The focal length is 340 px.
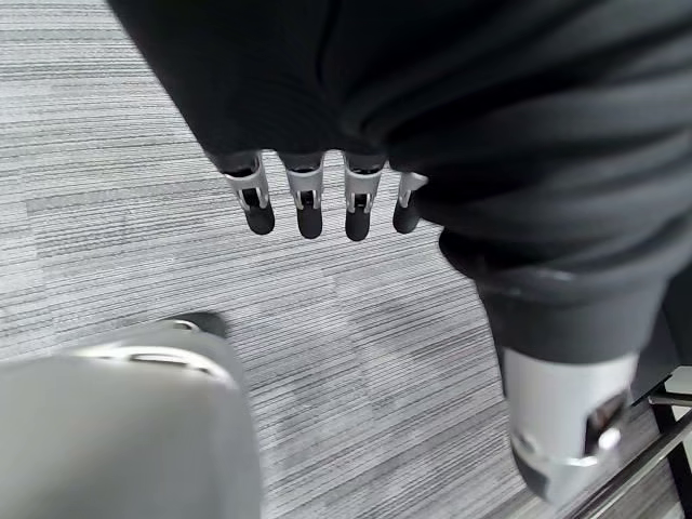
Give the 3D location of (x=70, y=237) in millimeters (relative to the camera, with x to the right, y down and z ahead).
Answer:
(-457, -68, 539)

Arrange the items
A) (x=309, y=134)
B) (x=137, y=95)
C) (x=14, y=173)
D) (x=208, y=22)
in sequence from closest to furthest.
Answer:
(x=208, y=22) → (x=309, y=134) → (x=14, y=173) → (x=137, y=95)

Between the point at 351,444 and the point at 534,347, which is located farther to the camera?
the point at 351,444

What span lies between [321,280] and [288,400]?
23.4cm

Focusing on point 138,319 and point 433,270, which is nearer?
point 138,319

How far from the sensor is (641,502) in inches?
35.57

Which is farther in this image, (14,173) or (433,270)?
(433,270)

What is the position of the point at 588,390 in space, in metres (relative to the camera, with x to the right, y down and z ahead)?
(0.046, 0.022, 0.067)

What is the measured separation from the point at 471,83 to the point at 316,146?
5.2cm

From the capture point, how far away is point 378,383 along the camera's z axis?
68.7 centimetres

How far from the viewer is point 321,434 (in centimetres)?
62.7

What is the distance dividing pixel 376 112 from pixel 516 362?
57 mm

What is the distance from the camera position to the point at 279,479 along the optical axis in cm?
58.6

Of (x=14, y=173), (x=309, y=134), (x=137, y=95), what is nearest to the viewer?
(x=309, y=134)

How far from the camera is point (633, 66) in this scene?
38 mm

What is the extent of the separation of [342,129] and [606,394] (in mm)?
78

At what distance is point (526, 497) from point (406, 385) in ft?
1.310

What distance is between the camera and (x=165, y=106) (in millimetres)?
630

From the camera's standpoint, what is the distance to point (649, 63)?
37 mm

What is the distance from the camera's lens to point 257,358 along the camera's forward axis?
0.607 meters

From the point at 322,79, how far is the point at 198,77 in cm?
2.6

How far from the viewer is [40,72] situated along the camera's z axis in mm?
565

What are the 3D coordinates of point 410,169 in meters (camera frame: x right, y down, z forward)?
(0.011, -0.023, 0.069)
